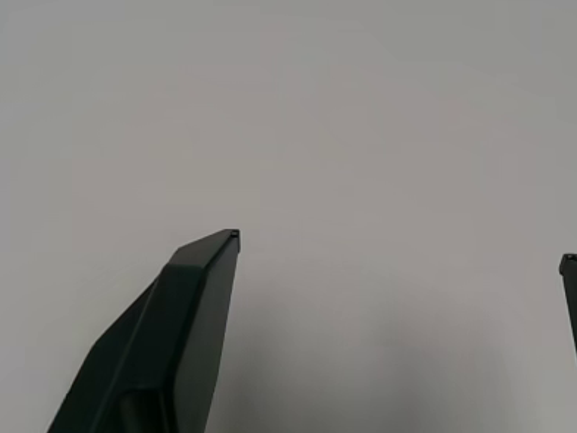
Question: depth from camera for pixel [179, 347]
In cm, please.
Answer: 8.2 cm

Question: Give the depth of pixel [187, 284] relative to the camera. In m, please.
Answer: 0.094 m

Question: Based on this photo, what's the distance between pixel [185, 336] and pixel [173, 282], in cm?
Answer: 1.3 cm

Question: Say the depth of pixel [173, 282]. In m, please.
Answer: 0.095 m

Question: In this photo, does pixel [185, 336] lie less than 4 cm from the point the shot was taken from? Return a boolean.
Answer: False

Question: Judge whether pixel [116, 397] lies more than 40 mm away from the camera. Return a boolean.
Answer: True

